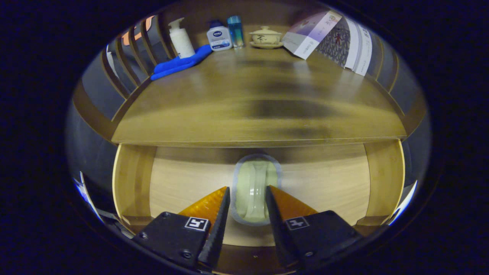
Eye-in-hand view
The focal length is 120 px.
In this image, which is closer: the open wooden drawer @ (328, 179) or the brown countertop @ (252, 103)? Use a full sentence.
When the open wooden drawer @ (328, 179) and the brown countertop @ (252, 103) are compared by distance to the camera, the closer is the brown countertop.
How far does the camera sit from the blue cloth @ (179, 63)? Use a full sentence.
Measured from the camera, the blue cloth @ (179, 63) is 186 mm away.
Is the camera closer to the surface at (181, 92) than to the surface at (183, 123)? Yes or no?
no
How far does the surface at (186, 66) lie from the point of view of this shot? Use a full sentence.
The surface at (186, 66) has a depth from the camera of 190 mm.
Tell me the distance from the viewpoint to the surface at (172, 200). Use a full sentence.
Seen from the camera, the surface at (172, 200) lies at a depth of 167 mm.
At what distance from the camera does the surface at (277, 180) appear? Use a full sentence.
Looking through the camera, the surface at (277, 180) is about 170 mm away.
